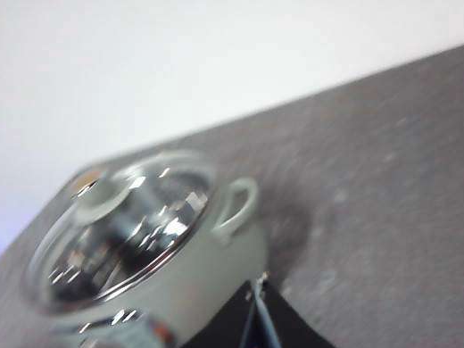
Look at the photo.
Input: If this image were projected onto a see-through screen, is the lid on the right or left for viewers on the projector's side?
Output: left
Input: Would you be wrong to say the lid is in neither the centre nor the left of the picture?
Output: yes
Input: Where would the pot at <154, 243> land, bottom or top, once the image is given a quarter-turn clockwise?
Output: top
